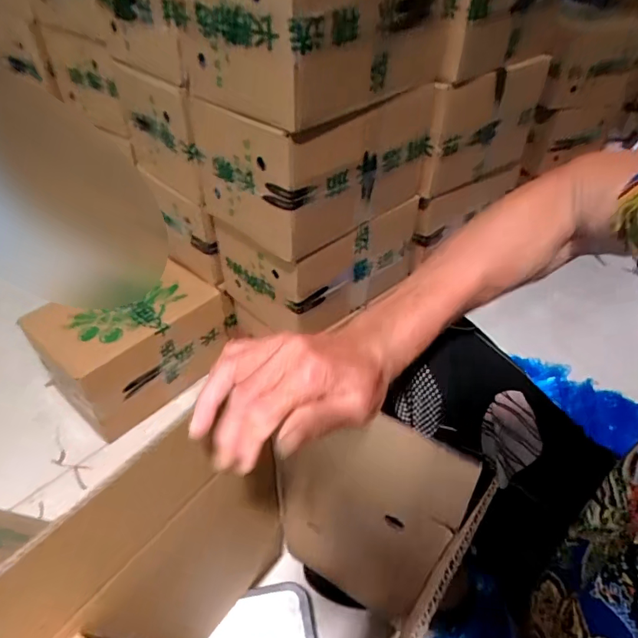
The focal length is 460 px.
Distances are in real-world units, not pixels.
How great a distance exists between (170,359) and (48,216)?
2.014ft

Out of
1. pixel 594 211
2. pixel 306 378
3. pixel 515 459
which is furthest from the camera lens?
pixel 515 459

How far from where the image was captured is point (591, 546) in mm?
342

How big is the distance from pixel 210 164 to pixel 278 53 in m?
0.233

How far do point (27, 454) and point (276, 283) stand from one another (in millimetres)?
537

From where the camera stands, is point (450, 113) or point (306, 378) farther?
point (450, 113)

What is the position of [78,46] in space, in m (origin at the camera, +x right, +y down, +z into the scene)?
(-0.445, -0.505, 0.858)

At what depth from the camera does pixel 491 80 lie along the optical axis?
0.739 m

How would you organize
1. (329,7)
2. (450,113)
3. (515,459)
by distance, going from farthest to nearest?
1. (450,113)
2. (329,7)
3. (515,459)

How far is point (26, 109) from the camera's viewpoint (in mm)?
1040

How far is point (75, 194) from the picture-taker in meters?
1.081

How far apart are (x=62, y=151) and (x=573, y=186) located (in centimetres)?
109.8

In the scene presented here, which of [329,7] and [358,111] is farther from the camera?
[358,111]

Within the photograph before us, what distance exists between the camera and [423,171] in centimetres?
76.3

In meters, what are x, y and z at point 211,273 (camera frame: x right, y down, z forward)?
(-0.202, -0.086, 0.870)

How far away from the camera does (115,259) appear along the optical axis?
1025 mm

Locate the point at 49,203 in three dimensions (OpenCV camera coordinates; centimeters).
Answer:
(-67.1, -28.7, 115.4)

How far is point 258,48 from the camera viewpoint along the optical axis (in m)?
0.499

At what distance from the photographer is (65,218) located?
44.33 inches

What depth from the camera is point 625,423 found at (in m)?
0.843

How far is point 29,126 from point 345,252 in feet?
2.797

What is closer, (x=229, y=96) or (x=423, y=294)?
(x=423, y=294)

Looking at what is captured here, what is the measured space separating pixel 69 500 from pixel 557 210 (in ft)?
2.658
